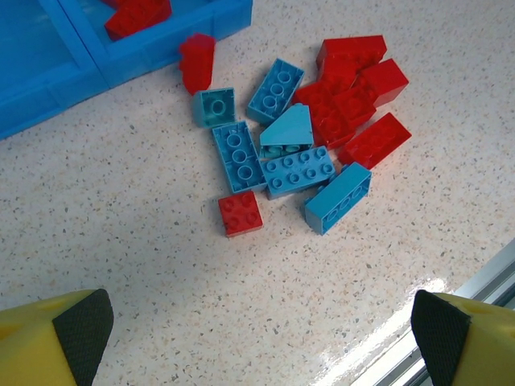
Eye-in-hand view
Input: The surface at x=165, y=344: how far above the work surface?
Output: ~0.0 in
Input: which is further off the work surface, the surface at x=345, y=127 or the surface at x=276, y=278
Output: The surface at x=345, y=127
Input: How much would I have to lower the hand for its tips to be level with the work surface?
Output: ~7.1 in
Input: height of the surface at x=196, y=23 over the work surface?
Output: ~2.1 in
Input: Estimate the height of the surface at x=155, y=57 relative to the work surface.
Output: ~1.3 in
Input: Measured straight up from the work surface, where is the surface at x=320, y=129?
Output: ~0.8 in
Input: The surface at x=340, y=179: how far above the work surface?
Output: ~1.2 in
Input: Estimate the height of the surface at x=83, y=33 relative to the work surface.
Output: ~3.0 in
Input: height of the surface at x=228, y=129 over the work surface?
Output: ~0.7 in
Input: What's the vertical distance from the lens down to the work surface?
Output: ~11.0 in
